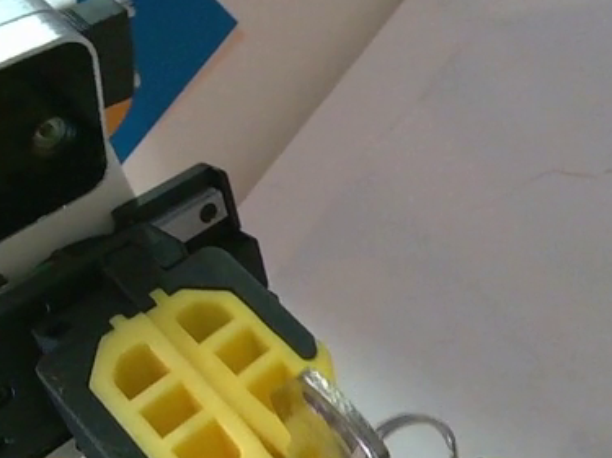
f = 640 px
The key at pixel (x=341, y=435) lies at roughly 91 millimetres from the camera.
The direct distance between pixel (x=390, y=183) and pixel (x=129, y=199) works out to 385 millimetres.
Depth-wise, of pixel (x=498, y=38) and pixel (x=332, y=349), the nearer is pixel (x=332, y=349).
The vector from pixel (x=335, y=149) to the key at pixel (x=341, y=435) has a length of 592 millimetres.
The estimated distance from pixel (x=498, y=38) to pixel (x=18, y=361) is 530 millimetres.
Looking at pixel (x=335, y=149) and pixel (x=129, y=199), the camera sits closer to pixel (x=129, y=199).
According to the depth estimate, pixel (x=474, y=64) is 579 millimetres from the camera.
